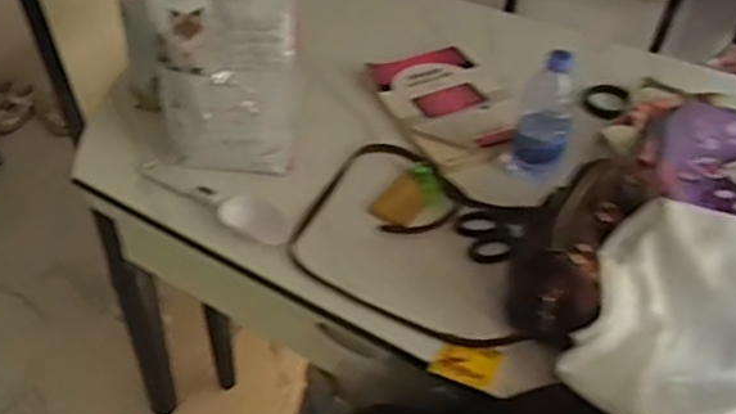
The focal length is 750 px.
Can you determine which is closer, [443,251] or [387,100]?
[443,251]

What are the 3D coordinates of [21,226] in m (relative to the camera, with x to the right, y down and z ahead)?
(-0.920, 0.054, 1.873)

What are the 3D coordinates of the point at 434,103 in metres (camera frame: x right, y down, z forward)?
(0.094, -0.157, 1.187)

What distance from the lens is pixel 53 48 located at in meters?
1.341

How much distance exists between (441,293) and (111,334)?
3.367 ft

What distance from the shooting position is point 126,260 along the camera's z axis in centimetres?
119.7

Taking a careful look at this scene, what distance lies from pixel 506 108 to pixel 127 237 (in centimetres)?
59.2

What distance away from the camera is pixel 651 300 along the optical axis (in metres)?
0.884

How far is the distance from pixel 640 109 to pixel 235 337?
2.909 ft

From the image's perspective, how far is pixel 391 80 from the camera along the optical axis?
121.9 cm

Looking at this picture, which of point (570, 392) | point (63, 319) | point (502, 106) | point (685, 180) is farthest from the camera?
point (63, 319)

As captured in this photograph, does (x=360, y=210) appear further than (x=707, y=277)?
Yes

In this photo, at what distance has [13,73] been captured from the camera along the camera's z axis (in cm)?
215.9

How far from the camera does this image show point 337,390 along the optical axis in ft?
3.691

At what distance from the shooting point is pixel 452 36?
137.5 centimetres

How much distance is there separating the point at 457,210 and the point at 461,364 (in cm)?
24.2

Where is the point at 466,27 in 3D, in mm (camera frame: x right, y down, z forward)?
(161, -309, 1356)

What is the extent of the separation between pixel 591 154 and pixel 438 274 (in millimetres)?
275

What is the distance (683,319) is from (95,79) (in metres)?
1.065

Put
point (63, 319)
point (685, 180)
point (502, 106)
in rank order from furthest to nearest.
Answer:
1. point (63, 319)
2. point (502, 106)
3. point (685, 180)

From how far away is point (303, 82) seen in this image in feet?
4.033

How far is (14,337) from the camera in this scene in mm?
1612

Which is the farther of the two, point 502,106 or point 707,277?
point 502,106
